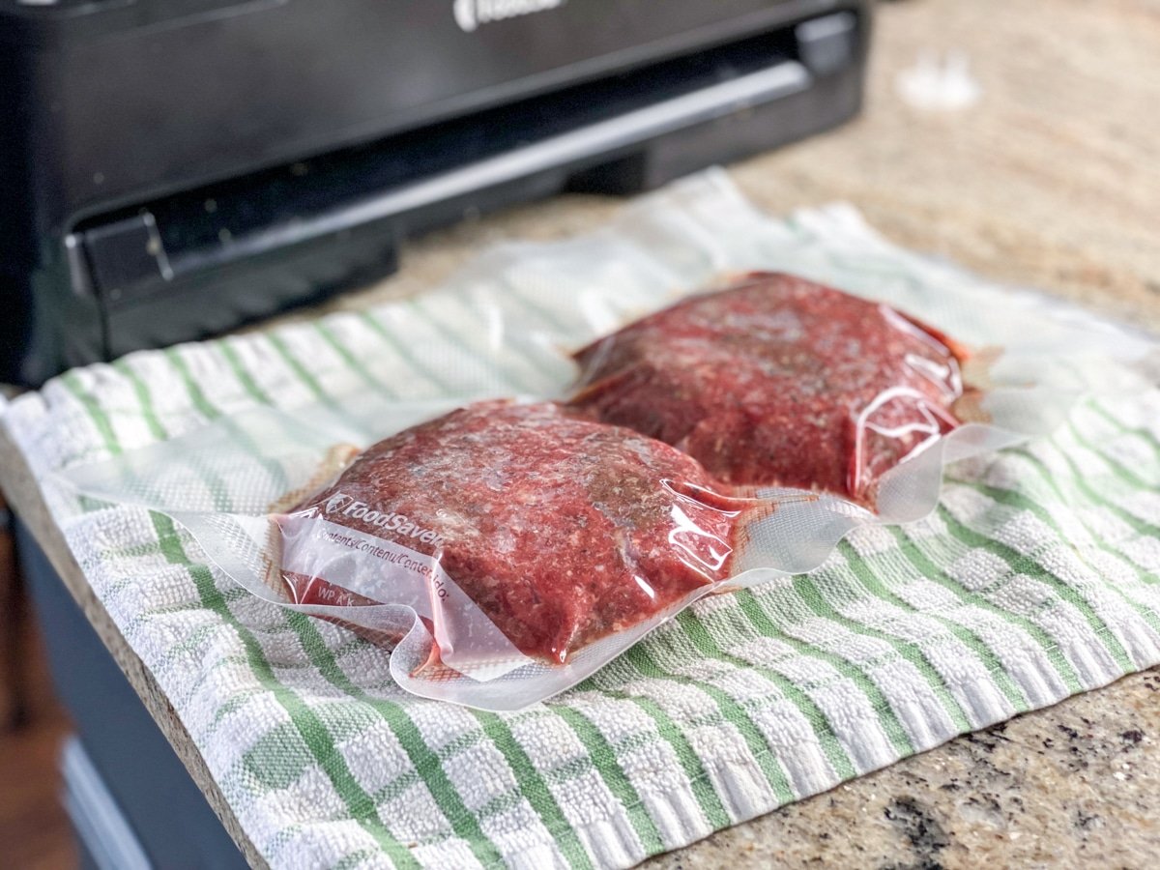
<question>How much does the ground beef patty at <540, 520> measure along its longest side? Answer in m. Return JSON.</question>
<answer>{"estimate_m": 0.13}</answer>
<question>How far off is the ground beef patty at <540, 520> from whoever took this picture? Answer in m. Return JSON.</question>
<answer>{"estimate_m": 0.59}</answer>
